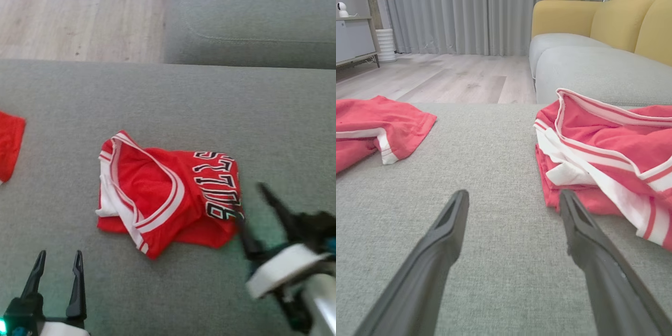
the surface at 372,226 distance from the surface at 501,151	0.15 m
the surface at 402,63 distance from the surface at 365,38	0.52 m
the surface at 592,44 distance from the surface at 634,125	1.53 m
